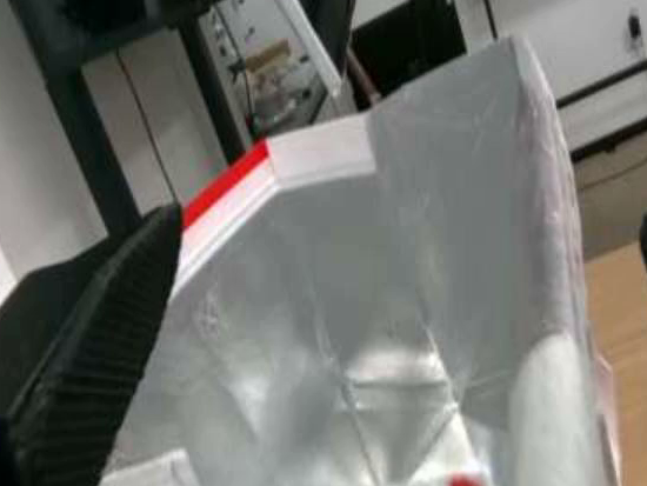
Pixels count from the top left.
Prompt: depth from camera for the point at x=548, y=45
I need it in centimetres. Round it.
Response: 247 cm

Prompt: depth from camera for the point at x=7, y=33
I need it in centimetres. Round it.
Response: 84 cm

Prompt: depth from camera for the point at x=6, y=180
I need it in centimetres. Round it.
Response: 80 cm

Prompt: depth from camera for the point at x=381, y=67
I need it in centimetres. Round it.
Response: 252 cm

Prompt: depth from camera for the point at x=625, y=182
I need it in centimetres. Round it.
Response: 227 cm

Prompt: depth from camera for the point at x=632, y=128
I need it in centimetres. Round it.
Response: 252 cm

